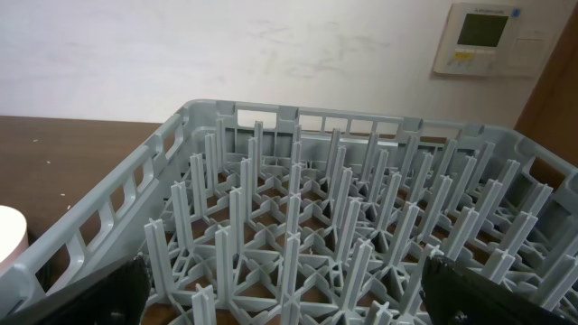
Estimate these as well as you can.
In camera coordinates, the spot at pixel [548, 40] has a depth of 53.8 cm.
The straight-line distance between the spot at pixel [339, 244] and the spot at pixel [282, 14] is 41.2 cm.
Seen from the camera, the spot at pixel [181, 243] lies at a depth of 29.5 cm.
